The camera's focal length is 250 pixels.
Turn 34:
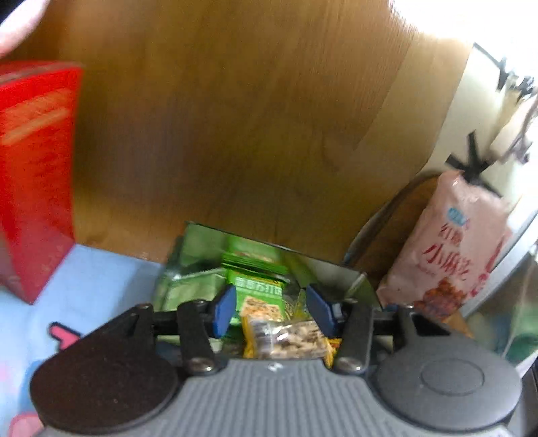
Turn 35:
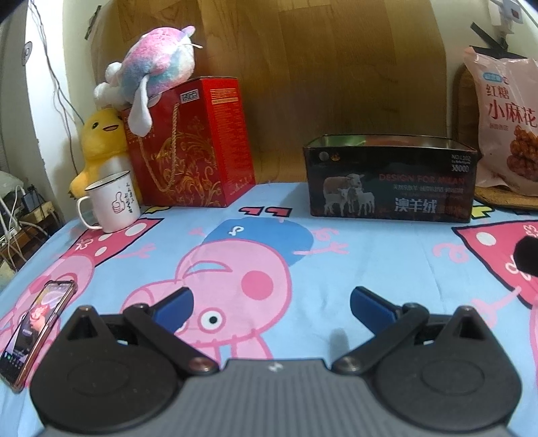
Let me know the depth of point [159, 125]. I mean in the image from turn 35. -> 344 mm
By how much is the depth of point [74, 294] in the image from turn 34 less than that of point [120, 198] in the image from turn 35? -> 170 mm
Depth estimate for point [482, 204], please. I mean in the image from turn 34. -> 269 mm
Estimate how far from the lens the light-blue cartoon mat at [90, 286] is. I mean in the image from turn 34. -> 198 mm
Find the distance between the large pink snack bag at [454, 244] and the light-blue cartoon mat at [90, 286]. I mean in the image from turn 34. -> 430 mm
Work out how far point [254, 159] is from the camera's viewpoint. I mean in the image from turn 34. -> 237 mm
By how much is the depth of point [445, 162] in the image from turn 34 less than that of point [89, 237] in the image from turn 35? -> 80 mm
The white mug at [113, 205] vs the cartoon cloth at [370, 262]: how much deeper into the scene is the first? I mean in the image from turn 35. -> 137 mm
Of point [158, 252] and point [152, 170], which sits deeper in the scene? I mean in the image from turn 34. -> point [158, 252]
